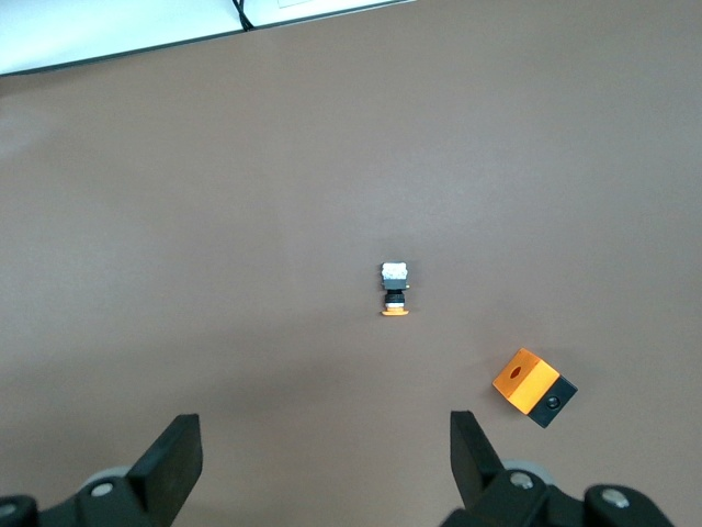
Input: the depth at the spot at pixel <418, 327>? Use a full sentence.
Output: The depth at the spot at pixel <418, 327> is 64.2 cm.
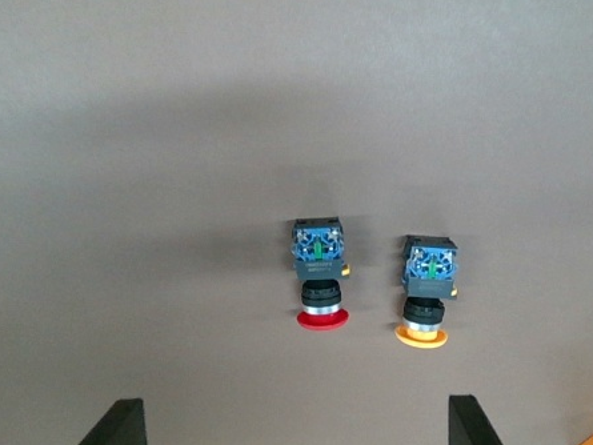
Input: the depth at the spot at pixel <19, 28>? Use a full sentence.
Output: The depth at the spot at pixel <19, 28> is 35.8 cm.
